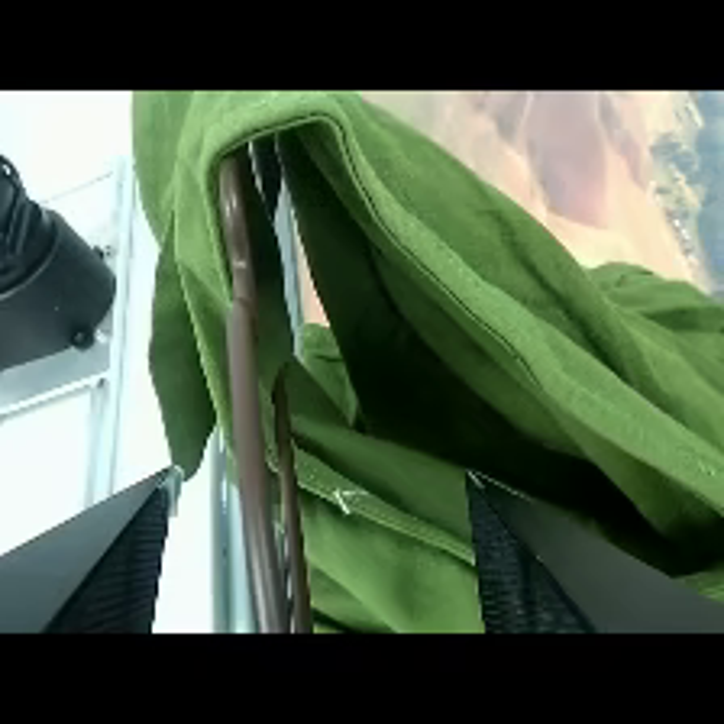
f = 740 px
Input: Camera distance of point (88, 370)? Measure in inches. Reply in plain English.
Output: Close to 23.8 in.
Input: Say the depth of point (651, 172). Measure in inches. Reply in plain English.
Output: Close to 18.8 in.
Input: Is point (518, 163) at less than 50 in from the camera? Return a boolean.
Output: True
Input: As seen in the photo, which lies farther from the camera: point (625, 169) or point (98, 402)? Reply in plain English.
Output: It's point (98, 402).
